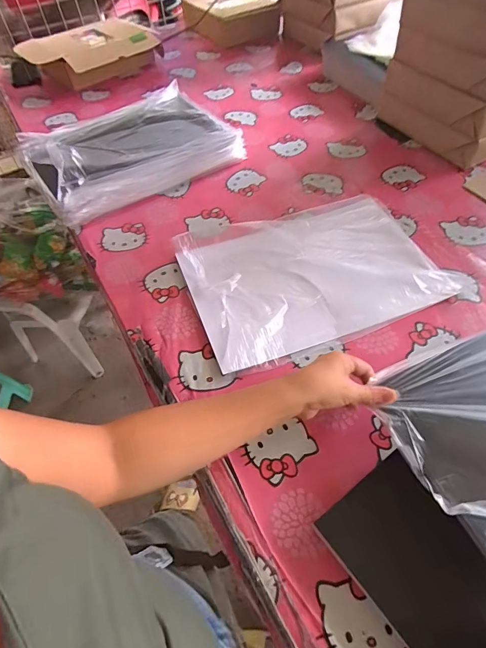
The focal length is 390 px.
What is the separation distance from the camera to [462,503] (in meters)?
0.356

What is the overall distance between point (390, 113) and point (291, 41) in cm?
50.9

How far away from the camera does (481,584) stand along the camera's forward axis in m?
0.336

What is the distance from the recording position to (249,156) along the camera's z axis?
82.1cm

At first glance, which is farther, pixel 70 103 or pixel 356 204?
pixel 70 103

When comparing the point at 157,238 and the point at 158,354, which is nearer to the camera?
the point at 158,354

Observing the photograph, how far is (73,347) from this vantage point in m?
1.359

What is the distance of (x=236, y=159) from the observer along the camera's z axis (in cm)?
80.9

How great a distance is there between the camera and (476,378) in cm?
42.4

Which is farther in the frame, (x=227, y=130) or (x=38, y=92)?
(x=38, y=92)

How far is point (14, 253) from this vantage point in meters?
1.090

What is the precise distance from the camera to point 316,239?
67.1 cm

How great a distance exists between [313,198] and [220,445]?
1.732ft

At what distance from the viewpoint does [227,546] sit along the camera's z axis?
1.491 ft

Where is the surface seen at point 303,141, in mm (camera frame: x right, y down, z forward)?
(135, -405, 863)

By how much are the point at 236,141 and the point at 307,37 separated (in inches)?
22.78

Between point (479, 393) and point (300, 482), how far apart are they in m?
0.216

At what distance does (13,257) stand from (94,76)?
54.3cm

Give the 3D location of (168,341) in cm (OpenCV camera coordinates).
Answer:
(-10.8, 2.6, 56.5)

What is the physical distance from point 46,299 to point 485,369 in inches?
48.60

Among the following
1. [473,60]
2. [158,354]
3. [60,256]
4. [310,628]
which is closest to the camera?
[310,628]

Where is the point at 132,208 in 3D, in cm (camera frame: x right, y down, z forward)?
(-21.1, -22.1, 74.6)

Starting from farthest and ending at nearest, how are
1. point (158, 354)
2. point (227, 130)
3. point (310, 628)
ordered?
1. point (227, 130)
2. point (158, 354)
3. point (310, 628)
